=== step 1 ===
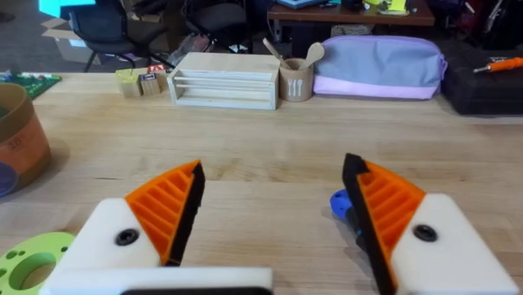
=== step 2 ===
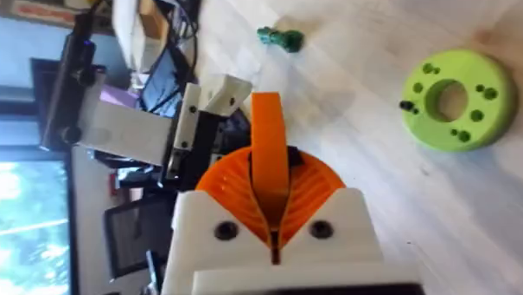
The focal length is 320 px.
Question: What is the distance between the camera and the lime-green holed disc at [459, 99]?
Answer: approx. 0.9 ft

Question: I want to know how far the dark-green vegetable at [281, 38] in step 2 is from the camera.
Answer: approx. 1.5 ft

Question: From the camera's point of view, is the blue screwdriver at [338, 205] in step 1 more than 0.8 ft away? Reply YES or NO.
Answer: YES

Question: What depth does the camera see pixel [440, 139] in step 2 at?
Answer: approx. 0.9 ft

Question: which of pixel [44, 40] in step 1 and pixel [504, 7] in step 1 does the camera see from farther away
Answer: pixel [44, 40] in step 1

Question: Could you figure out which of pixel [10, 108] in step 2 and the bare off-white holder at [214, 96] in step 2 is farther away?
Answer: pixel [10, 108] in step 2

